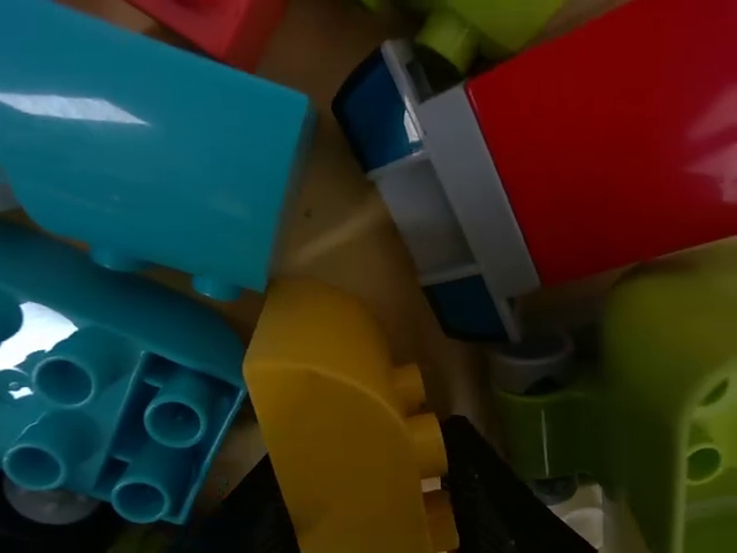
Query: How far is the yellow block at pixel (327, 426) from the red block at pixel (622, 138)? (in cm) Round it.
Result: Estimated: 5 cm.
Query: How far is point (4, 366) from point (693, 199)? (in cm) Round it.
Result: Estimated: 10 cm.
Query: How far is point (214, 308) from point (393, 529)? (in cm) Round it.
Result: Estimated: 5 cm.
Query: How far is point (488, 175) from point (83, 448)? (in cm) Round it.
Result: Estimated: 8 cm.
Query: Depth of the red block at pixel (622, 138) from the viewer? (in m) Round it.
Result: About 0.06 m from the camera.
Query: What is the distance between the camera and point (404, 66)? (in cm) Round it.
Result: 6 cm.
